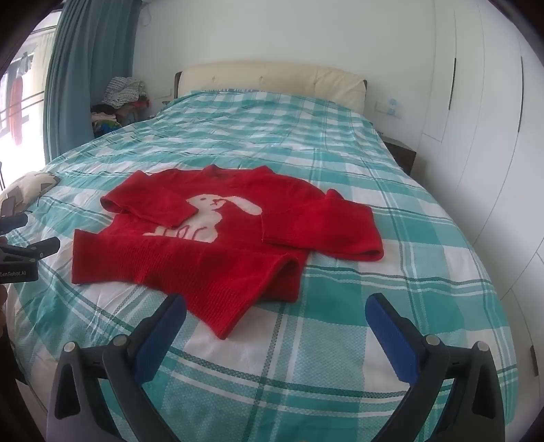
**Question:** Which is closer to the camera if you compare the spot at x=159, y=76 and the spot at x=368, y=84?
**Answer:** spot at x=368, y=84

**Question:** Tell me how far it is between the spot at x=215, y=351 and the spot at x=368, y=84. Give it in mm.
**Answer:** 1969

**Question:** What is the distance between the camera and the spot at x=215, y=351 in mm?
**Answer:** 165

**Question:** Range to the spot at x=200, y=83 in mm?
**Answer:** 1484

